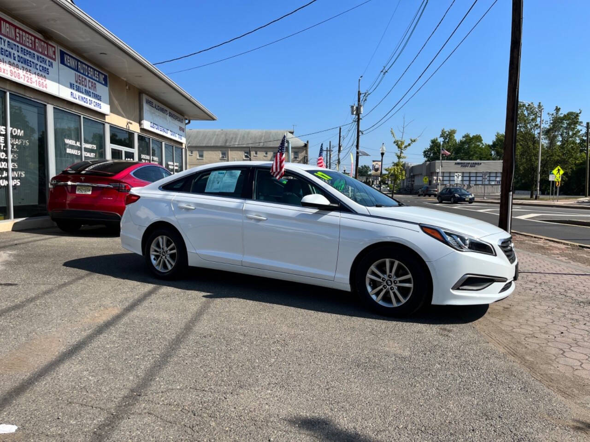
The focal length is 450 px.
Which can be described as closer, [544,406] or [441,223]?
[544,406]

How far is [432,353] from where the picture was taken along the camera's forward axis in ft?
12.0

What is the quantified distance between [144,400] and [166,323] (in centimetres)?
142

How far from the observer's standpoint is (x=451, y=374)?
3299 mm

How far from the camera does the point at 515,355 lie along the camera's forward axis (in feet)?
12.3

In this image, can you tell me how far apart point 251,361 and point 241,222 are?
2091 mm

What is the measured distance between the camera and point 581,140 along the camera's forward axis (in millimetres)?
71000

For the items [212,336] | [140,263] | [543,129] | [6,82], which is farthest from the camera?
[543,129]

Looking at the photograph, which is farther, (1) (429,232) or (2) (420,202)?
(2) (420,202)

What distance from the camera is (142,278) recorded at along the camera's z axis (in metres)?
5.83

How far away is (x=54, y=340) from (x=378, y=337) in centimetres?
271

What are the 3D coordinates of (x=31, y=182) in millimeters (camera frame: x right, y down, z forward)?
(-6094, -890, 10414)

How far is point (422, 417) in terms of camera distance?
268 cm

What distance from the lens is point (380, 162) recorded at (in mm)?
40781

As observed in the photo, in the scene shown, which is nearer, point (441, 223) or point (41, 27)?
point (441, 223)

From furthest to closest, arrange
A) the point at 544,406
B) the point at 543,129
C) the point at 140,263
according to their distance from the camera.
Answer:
the point at 543,129 > the point at 140,263 > the point at 544,406

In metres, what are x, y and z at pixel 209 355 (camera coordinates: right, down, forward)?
(-0.65, 1.04, 3.47)

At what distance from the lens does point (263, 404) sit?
276 cm

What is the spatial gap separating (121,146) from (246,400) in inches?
548

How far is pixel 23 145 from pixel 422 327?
31.8 feet

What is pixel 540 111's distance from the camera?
153 feet

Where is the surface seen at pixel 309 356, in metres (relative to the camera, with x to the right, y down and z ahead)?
(0.12, 1.06, 3.51)

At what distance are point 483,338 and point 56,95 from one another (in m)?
11.0
